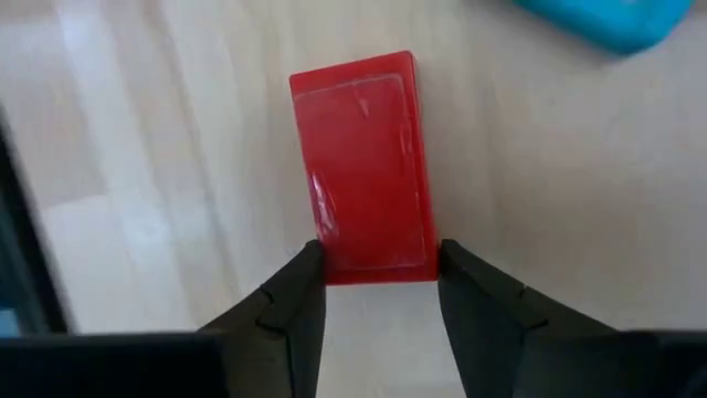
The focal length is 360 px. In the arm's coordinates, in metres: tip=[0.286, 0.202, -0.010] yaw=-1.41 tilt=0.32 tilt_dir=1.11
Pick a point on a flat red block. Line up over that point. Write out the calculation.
Flat red block: at (365, 166)
Going straight down, the gripper lands at: (386, 257)
Offset right in the image ≈ -0.003 m
Offset up in the image ≈ 0.030 m
Image right, in the arm's axes = (cos(yaw), sin(yaw)) = (cos(-1.41), sin(-1.41)) = (0.160, -0.987)
Image up, in the arm's axes = (-sin(yaw), cos(yaw)) = (0.987, 0.160)
Move = offset right × image right + offset up × image up = -0.003 × (0.160, -0.987) + 0.030 × (0.987, 0.160) = (0.029, 0.008) m
Target = tip + move = (0.286, 0.202) + (0.029, 0.008) = (0.315, 0.210) m
Length of the move = √(0.029² + 0.008²) = 0.030 m
Lined up to begin with (within 0.02 m)? 0.030 ≥ 0.02, so no
